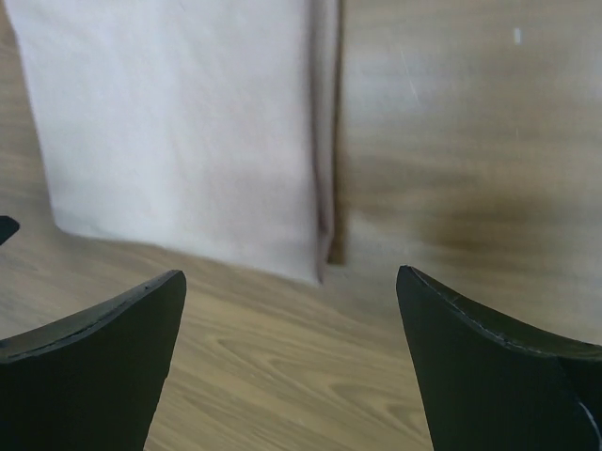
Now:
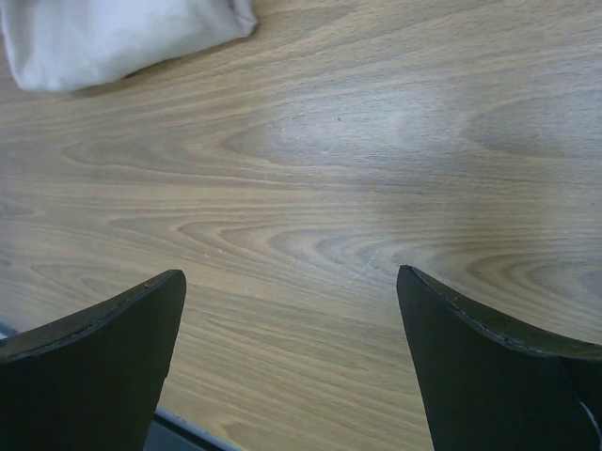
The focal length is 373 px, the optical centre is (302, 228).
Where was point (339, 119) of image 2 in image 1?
hidden
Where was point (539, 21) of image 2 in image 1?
out of view
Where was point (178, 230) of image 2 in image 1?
[218, 340]
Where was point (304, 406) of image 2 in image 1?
out of view
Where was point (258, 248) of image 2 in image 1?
[317, 389]
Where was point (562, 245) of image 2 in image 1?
out of view
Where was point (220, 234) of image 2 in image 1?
[271, 361]
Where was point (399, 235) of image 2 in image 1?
hidden
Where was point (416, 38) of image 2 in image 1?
[567, 243]
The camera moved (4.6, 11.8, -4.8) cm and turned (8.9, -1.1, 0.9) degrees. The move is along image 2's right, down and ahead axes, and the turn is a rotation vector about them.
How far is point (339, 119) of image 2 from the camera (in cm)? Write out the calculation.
Same point in image 1: hidden, so can't triangulate
Depth by eye: about 20.9 cm
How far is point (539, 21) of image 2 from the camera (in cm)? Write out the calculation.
Same point in image 1: out of view, so can't triangulate
Depth by eye: about 15.4 cm
